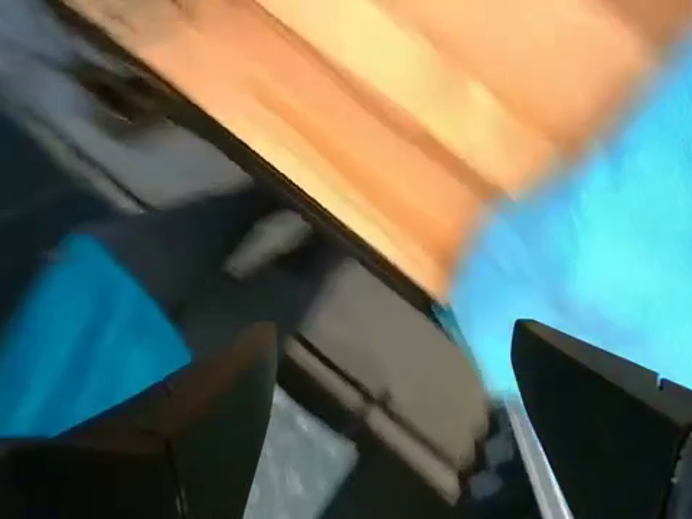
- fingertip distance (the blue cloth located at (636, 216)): 16.2 centimeters
